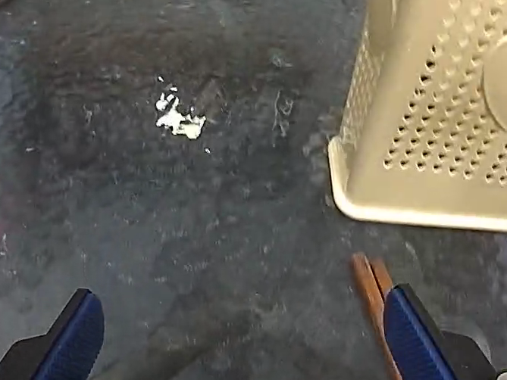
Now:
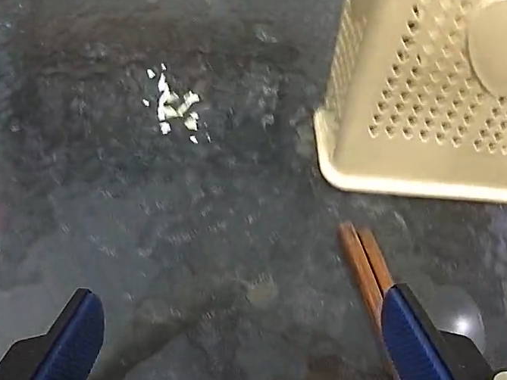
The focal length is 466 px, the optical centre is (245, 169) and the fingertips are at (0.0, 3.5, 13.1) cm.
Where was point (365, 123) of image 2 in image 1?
[380, 157]
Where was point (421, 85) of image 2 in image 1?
[436, 121]
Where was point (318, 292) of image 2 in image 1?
[330, 321]
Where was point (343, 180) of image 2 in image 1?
[357, 210]
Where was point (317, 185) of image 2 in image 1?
[330, 215]
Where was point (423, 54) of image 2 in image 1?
[439, 91]
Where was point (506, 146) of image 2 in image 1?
out of view
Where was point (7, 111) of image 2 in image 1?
[22, 132]
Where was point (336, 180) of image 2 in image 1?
[349, 210]
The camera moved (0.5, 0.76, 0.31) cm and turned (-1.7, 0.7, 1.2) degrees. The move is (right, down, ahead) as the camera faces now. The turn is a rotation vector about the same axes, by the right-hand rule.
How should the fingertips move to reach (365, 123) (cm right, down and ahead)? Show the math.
In image 1: (380, 157)
Lens distortion: too large to triangulate
Estimated depth ≈ 20.8 cm
Right of the camera ≈ 5.5 cm
Down from the camera ≈ -2.1 cm
Offset = (right, down, depth) - fingertips = (5.5, -2.1, 20.8) - (0.0, 3.5, 13.1) = (5.5, -5.6, 7.7) cm
Between the fingers? no
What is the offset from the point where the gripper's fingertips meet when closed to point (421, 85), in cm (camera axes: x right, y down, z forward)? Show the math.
In image 1: (436, 121)
Lens distortion: too large to triangulate
Estimated depth ≈ 19.0 cm
Right of the camera ≈ 7.6 cm
Down from the camera ≈ -3.6 cm
Offset = (right, down, depth) - fingertips = (7.6, -3.6, 19.0) - (0.0, 3.5, 13.1) = (7.6, -7.1, 5.9) cm
Between the fingers? no
